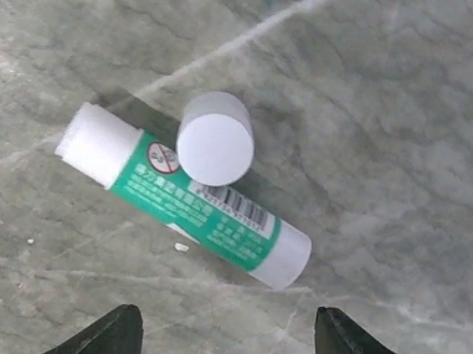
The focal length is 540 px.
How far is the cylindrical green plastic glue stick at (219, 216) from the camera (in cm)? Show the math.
True size ≈ 7.6 cm
Opposite edges: (68, 125), (303, 267)
Size in pixels = √((303 - 68)² + (267 - 125)²) = 275 px
Distance from the camera = focal length · true size / size in pixels = 540 · 7.6 / 275 = 14.9 cm
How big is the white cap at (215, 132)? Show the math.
True size ≈ 2.6 cm
Opposite edges: (215, 92), (215, 185)
Size in pixels = 185 - 92 = 93 px
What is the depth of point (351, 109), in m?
0.155
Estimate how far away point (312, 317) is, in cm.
19.4
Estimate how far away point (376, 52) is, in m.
0.147
